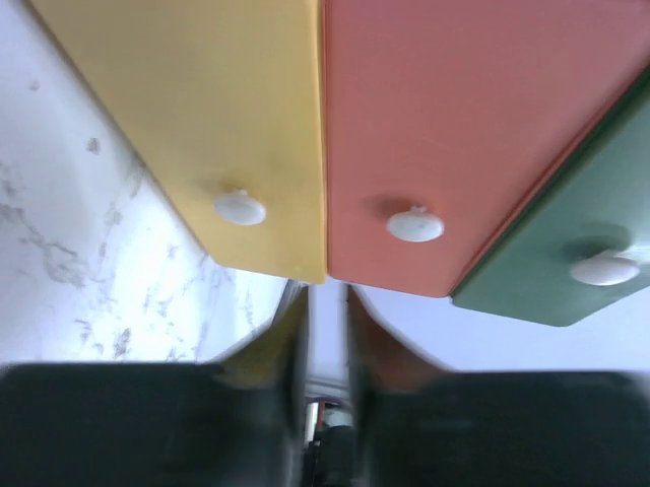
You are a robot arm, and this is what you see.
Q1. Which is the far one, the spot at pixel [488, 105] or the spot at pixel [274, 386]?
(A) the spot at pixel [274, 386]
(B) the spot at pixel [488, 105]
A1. (B) the spot at pixel [488, 105]

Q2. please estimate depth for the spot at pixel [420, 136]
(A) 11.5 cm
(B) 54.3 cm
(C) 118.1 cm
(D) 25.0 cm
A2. (A) 11.5 cm

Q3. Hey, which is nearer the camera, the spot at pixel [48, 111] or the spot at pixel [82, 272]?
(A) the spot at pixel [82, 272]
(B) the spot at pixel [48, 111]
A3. (B) the spot at pixel [48, 111]

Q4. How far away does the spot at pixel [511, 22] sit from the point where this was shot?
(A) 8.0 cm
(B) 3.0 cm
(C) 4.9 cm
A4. (A) 8.0 cm

